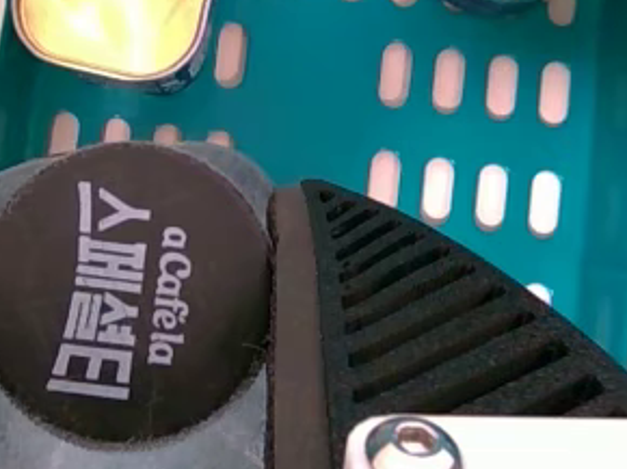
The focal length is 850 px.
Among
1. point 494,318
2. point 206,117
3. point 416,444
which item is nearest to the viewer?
point 416,444

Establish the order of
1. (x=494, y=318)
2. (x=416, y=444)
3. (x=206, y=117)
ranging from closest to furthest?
1. (x=416, y=444)
2. (x=494, y=318)
3. (x=206, y=117)

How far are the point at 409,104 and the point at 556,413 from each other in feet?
0.702

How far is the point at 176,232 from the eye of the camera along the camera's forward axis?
0.355ft

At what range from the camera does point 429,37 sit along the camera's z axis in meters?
0.292

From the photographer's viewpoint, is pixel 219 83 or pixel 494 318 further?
pixel 219 83

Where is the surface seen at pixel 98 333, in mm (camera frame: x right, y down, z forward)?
(-27, 12, 104)

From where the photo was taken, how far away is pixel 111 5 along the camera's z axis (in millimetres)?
231

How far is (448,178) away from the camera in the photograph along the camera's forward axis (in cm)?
29.3

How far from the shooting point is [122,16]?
0.759 feet

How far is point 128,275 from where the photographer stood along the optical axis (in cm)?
10.6

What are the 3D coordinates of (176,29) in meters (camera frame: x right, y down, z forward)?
(-0.039, -0.058, 0.233)

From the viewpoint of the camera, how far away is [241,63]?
28.6 centimetres

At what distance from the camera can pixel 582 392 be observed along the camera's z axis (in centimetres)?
9.0

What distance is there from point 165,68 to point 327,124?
7.3 cm

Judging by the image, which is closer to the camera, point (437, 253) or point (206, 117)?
point (437, 253)

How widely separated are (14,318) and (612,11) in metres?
0.246

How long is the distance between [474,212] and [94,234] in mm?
205

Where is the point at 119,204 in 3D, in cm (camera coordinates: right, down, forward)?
(-2.5, -0.4, 10.8)

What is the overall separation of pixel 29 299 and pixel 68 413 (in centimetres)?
1.5

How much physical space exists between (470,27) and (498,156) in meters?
0.045

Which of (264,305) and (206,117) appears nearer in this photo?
(264,305)

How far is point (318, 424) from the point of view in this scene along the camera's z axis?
8.3 centimetres
